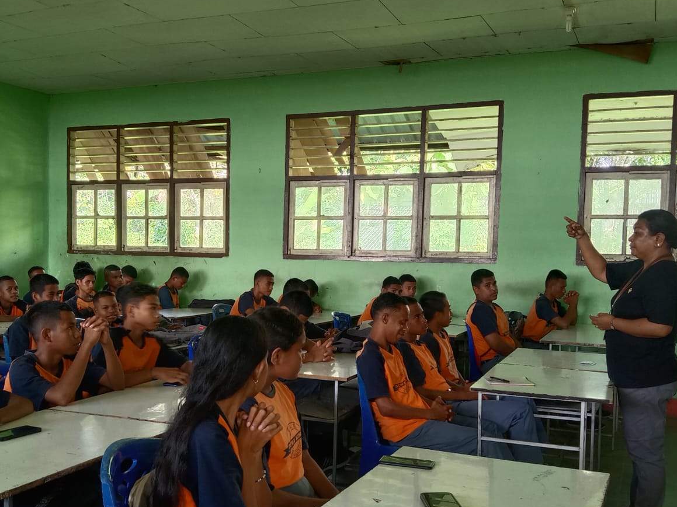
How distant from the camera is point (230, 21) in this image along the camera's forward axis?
19.5ft

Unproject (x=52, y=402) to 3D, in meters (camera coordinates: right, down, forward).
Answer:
(-1.20, 0.63, 2.86)

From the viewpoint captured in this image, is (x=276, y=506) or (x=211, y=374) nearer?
(x=211, y=374)

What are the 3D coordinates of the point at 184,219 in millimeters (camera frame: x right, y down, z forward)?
(-1815, -403, 8157)

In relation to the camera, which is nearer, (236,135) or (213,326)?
(213,326)

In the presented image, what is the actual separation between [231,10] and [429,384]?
3.52m

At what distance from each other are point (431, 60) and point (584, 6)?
1.85 m

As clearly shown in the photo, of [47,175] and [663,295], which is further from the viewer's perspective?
[47,175]

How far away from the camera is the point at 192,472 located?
1.56 m

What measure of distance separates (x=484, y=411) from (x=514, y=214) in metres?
3.39

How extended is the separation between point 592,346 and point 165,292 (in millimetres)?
4617

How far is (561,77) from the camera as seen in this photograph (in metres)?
6.66

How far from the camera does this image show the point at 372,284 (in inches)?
288

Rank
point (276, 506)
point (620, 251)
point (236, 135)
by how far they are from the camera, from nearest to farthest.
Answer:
point (276, 506) < point (620, 251) < point (236, 135)

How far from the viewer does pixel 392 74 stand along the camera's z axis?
7251 mm

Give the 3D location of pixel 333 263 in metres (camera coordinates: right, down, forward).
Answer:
(-0.05, 0.11, 7.49)

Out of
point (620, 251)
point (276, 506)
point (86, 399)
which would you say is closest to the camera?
point (276, 506)

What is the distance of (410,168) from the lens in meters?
7.16

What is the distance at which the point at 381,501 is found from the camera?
5.85 ft

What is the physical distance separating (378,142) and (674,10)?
2.91 m

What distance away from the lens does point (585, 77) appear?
21.6 ft

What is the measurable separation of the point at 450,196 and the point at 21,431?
210 inches

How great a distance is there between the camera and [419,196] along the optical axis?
7109mm
